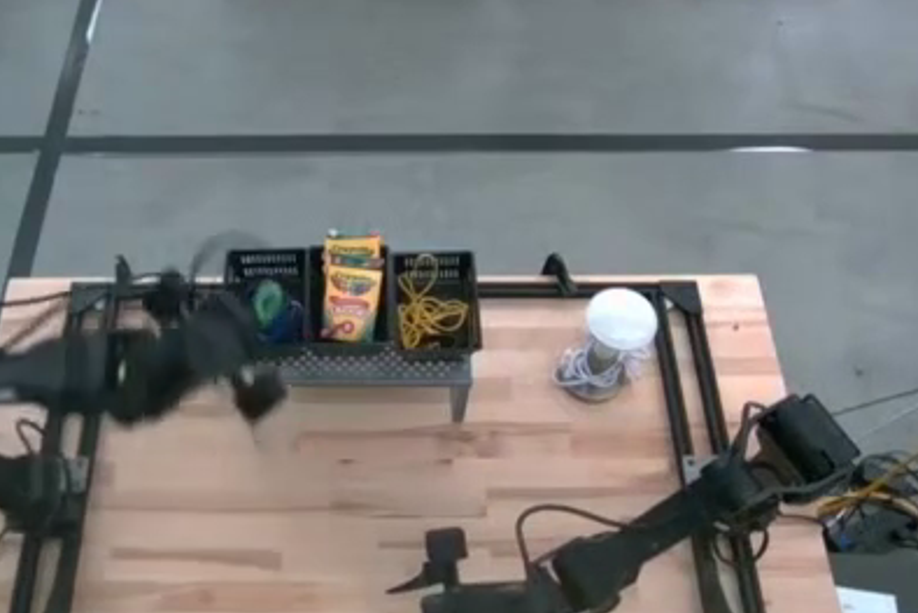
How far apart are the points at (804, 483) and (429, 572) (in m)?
0.39
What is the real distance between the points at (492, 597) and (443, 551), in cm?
12.1
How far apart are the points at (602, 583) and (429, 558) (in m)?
0.19
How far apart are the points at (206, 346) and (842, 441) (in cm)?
57.2
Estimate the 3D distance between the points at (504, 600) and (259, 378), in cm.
33.9
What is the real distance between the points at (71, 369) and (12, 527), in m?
0.38
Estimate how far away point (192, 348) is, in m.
0.67
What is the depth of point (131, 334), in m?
0.71
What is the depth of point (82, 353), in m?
0.68
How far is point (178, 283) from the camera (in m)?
0.79
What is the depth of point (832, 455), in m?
0.65
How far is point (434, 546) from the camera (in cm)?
84.5
